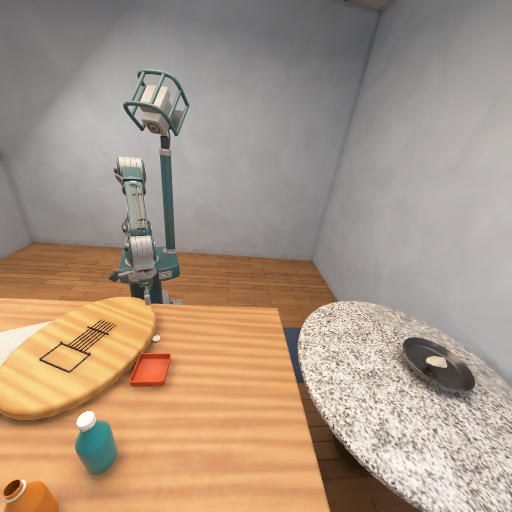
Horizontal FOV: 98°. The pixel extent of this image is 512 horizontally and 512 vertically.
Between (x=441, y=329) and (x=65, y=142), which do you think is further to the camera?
(x=65, y=142)

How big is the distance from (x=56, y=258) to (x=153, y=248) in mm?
2719

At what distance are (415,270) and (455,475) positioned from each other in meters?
1.15

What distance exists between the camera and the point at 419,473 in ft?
2.12

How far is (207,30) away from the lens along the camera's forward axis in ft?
6.67

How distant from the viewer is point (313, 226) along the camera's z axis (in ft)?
10.05

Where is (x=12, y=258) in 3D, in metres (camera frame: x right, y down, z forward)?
(-2.688, 0.028, 2.452)

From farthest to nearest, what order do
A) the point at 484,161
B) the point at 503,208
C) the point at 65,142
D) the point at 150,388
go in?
the point at 65,142 → the point at 484,161 → the point at 503,208 → the point at 150,388

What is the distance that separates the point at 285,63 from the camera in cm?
219.7

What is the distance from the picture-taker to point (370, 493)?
3.678 feet

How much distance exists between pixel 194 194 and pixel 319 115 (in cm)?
167.2

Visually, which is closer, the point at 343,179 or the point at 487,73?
the point at 487,73

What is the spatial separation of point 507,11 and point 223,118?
2052 millimetres

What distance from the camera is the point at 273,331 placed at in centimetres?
103.5

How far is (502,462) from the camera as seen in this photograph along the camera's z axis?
69.6 cm

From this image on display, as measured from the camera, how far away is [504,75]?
1095 millimetres

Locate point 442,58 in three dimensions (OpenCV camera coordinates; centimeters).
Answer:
(120.3, -127.4, 143.4)

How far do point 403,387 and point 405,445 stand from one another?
0.23 metres

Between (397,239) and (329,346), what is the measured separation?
115.3cm

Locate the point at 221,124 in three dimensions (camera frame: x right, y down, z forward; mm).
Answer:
(-372, -1416, 2393)

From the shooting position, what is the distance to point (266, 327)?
3.451 feet

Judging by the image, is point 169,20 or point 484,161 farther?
point 169,20

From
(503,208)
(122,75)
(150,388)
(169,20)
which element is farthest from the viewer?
(122,75)
